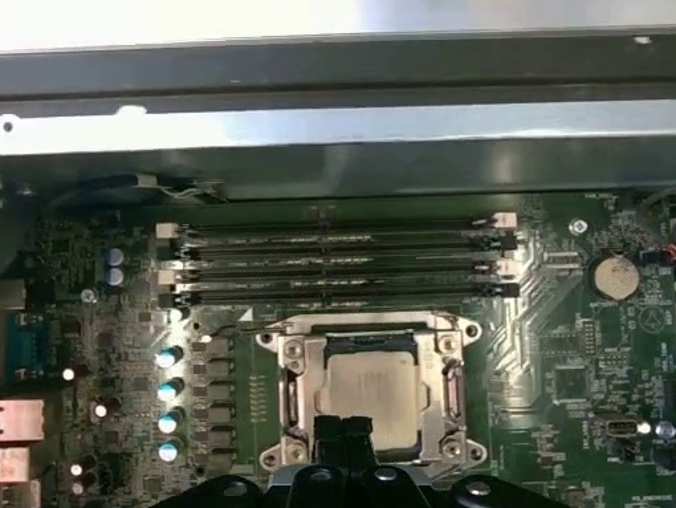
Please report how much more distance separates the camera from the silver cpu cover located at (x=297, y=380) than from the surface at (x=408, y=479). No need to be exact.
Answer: 12 centimetres farther.
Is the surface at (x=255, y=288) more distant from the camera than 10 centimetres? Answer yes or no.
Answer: yes
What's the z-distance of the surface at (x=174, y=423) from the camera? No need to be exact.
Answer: 23 centimetres from the camera.
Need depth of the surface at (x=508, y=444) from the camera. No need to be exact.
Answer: Roughly 25 centimetres from the viewpoint.
